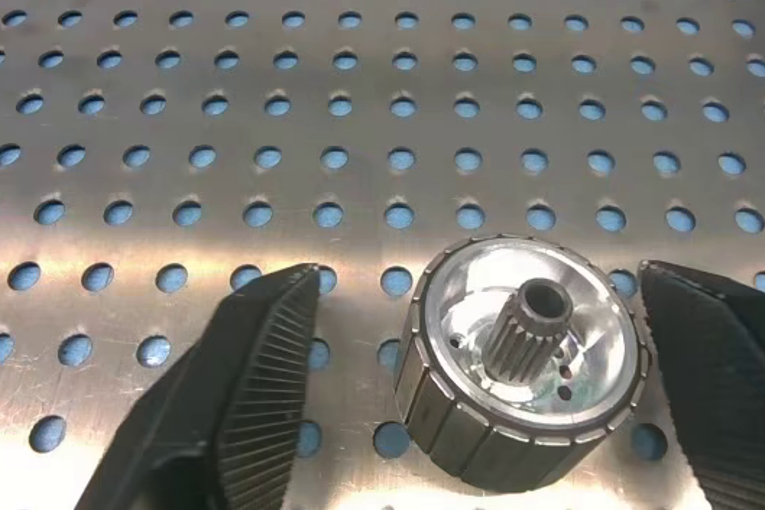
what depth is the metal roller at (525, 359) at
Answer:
approximately 85 millimeters
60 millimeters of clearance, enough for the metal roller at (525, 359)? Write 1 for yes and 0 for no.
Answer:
1
